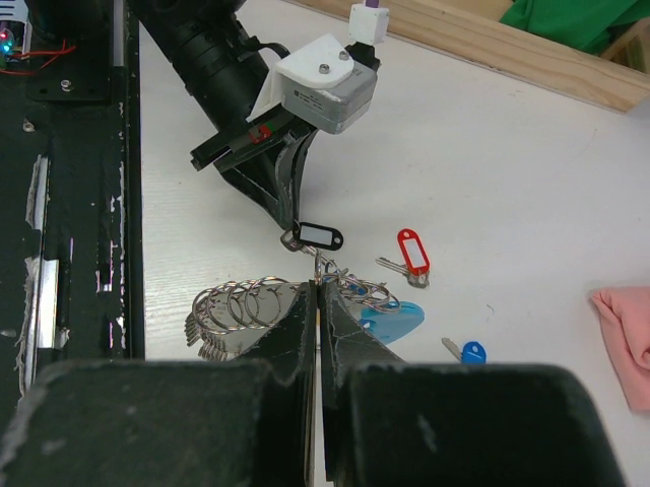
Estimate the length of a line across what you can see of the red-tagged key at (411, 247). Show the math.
Real size ≈ 4.8 cm
Edges: (405, 229), (422, 274)
Size in pixels = √((422 - 405)² + (274 - 229)²) = 48 px
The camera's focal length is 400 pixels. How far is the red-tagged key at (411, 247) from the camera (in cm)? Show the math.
Distance = focal length × real size / size in pixels = 400 × 4.8 / 48 = 40.0 cm
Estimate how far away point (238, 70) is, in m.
0.261
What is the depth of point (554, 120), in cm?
50.0
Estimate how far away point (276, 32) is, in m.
0.462
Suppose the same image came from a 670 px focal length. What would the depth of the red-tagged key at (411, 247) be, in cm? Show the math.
Distance = focal length × real size / size in pixels = 670 × 4.8 / 48 = 67.0 cm
